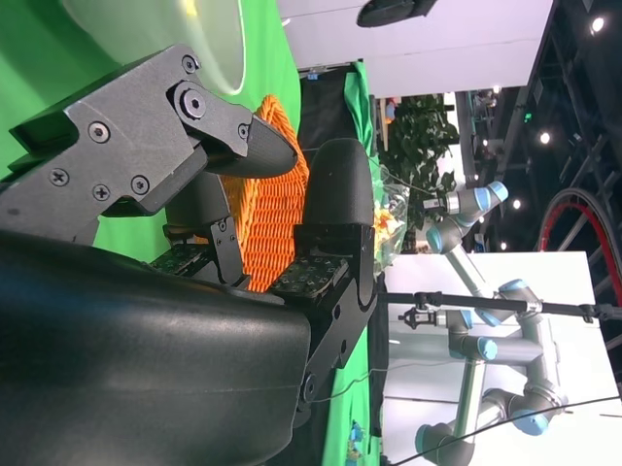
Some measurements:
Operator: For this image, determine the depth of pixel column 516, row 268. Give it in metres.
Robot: Roughly 1.77 metres.
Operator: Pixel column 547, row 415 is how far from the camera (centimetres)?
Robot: Roughly 138 centimetres.
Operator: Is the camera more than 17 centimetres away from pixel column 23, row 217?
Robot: No.
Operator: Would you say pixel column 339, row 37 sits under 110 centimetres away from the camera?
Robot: No.
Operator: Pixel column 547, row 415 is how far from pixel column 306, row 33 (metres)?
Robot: Roughly 2.46 metres.
